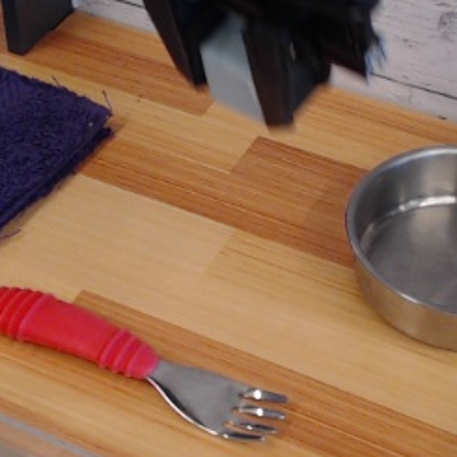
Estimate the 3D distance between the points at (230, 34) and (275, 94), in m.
0.046
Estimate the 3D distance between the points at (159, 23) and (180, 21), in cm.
0.8
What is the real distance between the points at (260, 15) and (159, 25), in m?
0.044
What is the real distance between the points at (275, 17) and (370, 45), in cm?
2.8
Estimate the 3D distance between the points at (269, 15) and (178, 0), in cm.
3.8
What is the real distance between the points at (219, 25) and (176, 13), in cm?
2.6
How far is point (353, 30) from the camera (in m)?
0.311
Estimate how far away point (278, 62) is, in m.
0.326
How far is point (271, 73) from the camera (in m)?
0.334
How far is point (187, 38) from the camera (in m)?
0.359
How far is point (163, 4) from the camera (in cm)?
34.5
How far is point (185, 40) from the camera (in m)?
0.359
